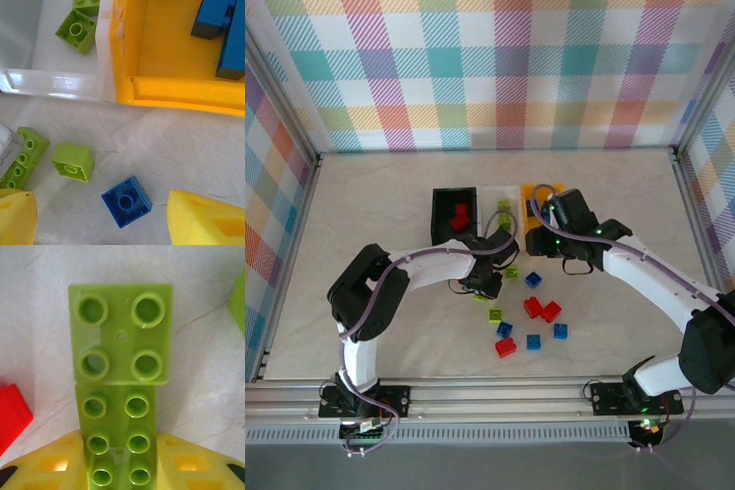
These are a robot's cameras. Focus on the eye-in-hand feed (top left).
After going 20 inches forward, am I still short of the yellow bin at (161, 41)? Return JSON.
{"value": false}

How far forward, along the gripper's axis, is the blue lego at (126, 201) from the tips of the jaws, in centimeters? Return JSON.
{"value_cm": 8.9}

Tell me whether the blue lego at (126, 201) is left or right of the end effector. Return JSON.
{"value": "right"}

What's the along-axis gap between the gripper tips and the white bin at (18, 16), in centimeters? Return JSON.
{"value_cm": 19.4}

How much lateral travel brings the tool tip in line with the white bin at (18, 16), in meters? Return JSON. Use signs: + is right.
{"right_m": -0.081}

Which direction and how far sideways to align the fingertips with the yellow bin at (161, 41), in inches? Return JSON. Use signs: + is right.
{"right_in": 2.3}

